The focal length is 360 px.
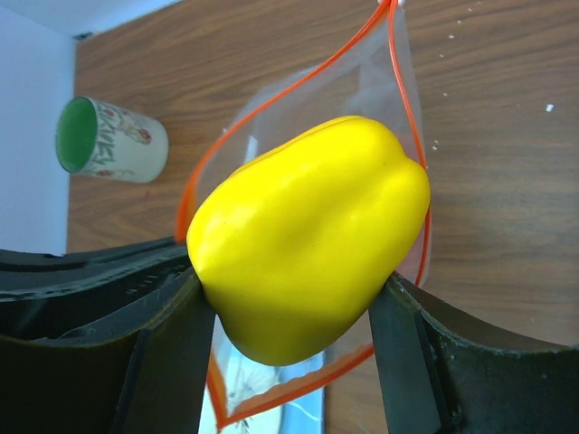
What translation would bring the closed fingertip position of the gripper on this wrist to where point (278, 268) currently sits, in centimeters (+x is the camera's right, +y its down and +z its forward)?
(-0.4, -0.3, -3.8)

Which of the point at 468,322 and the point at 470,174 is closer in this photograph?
the point at 468,322

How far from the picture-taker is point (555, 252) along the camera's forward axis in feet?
0.95

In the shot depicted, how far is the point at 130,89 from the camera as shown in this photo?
1.901 ft

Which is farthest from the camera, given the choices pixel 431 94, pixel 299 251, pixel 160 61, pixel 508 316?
pixel 160 61

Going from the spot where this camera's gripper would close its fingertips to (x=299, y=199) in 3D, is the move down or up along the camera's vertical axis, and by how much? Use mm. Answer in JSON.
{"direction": "up", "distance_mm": 25}

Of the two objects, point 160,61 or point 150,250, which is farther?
point 160,61

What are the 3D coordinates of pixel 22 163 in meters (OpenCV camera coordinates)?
(-0.491, -0.106, 0.629)

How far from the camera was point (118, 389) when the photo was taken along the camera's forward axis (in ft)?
0.21

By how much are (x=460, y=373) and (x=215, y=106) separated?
47.8 cm

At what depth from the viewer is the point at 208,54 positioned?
49.1 centimetres

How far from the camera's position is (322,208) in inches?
4.36

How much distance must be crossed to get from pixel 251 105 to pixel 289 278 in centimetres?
38.1

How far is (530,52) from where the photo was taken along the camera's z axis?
0.989ft

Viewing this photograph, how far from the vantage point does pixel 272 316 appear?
0.12 metres

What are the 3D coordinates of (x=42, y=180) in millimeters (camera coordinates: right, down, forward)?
(-474, -79, 657)

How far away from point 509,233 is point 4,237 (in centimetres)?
75.4

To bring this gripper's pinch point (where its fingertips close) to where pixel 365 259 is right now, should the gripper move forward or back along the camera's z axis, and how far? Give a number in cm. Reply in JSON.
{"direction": "back", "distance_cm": 3.4}

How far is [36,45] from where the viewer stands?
2.124 feet

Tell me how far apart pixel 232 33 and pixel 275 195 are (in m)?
0.45

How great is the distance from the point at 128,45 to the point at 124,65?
0.03 meters

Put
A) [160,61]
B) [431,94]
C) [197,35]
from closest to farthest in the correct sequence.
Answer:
[431,94] < [197,35] < [160,61]

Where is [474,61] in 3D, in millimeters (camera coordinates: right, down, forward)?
(163, -148, 323)

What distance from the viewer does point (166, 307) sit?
3.61 inches

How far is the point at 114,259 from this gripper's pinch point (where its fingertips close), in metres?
0.08

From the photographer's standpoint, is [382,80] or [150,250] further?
[382,80]
